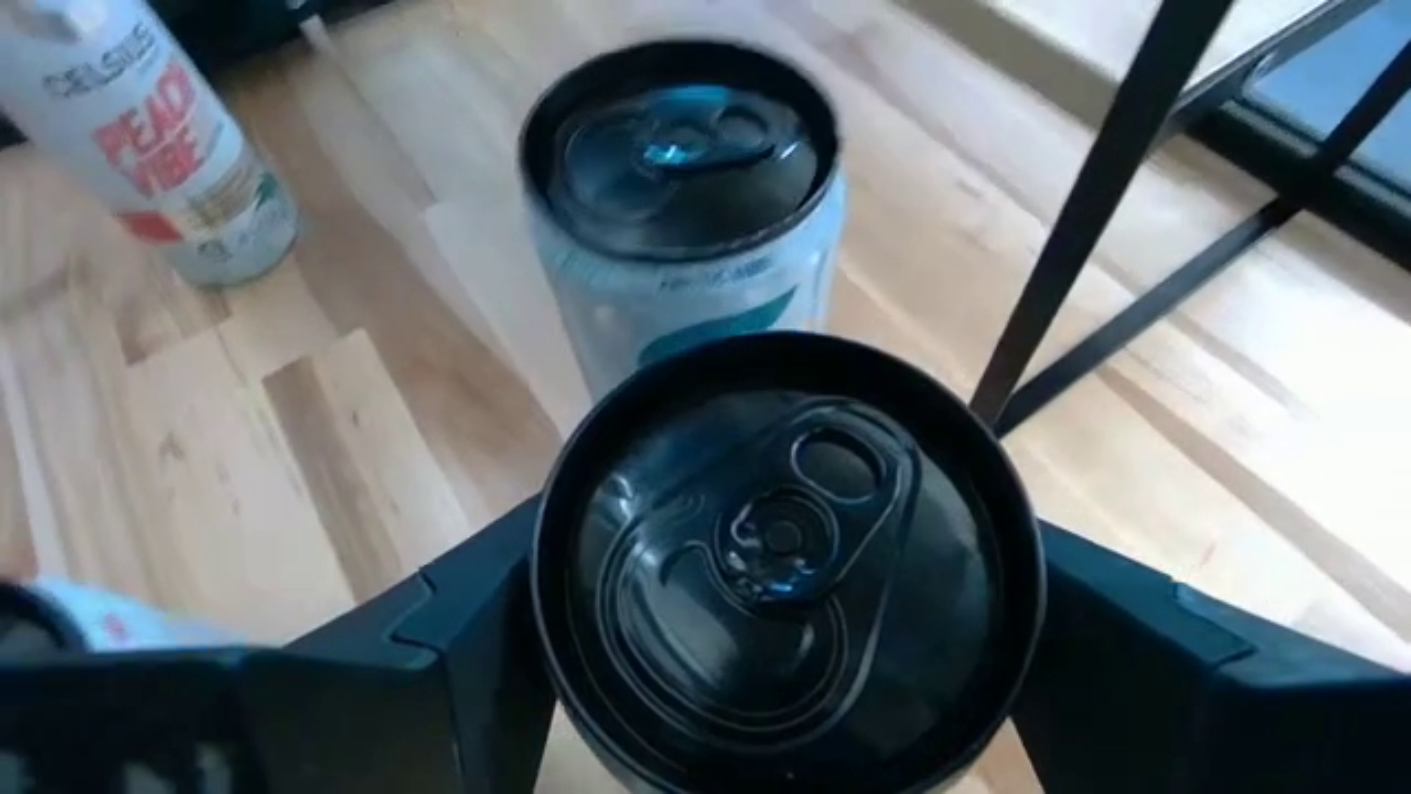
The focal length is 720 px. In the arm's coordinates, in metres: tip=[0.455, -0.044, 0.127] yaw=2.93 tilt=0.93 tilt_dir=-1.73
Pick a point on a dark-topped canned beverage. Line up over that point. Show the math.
Dark-topped canned beverage: at (785, 541)
Spot straight below the gripper: (788, 518)
Error right in the image: about -0.001 m
Error up in the image: about -0.014 m
Image right, in the arm's axes = (cos(yaw), sin(yaw)) = (cos(2.93), sin(2.93)) = (-0.978, 0.210)
Image up, in the arm's axes = (-sin(yaw), cos(yaw)) = (-0.210, -0.978)
Move = error right * image right + error up * image up = -0.001 * (-0.978, 0.210) + (-0.014) * (-0.210, -0.978) = (0.004, 0.013) m
Goal = tip + move = (0.455, -0.044) + (0.004, 0.013) = (0.459, -0.031) m
Length of the move = sqrt(0.004^2 + 0.013^2) = 0.014 m
Lined up already (within 0.02 m)? 0.014 < 0.02, so yes
